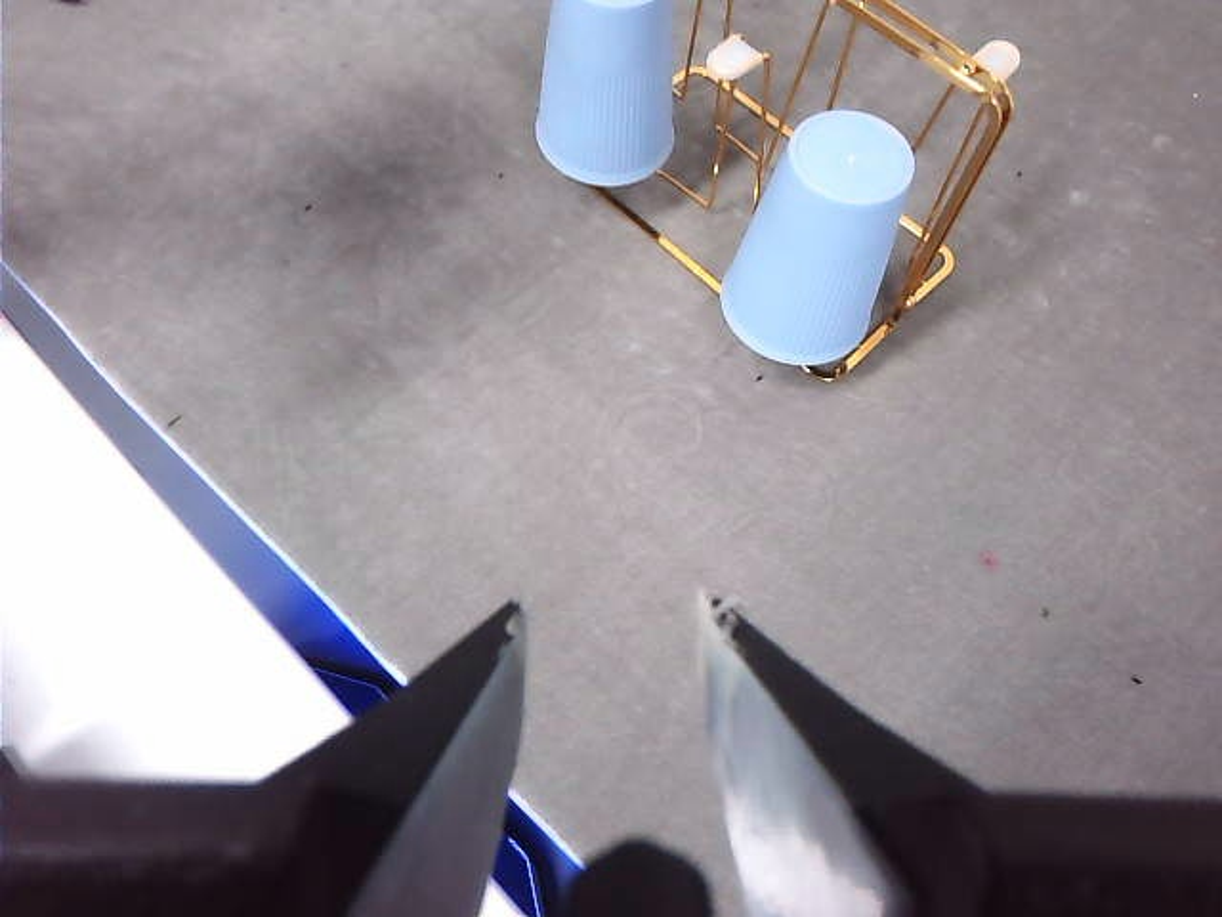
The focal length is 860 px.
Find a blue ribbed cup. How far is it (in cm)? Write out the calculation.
Pixel: (804, 277)
Opposite edges: (779, 359), (853, 110)
Apparent span = √((853 - 779)² + (359 - 110)²) = 260 px
Physical span ≈ 12.5 cm
Distance = focal length × physical span / apparent span = 860 × 12.5 / 260 = 41.3 cm
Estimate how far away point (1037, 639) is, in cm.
44.4
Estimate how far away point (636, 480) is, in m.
0.47
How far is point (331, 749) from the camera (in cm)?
8.5
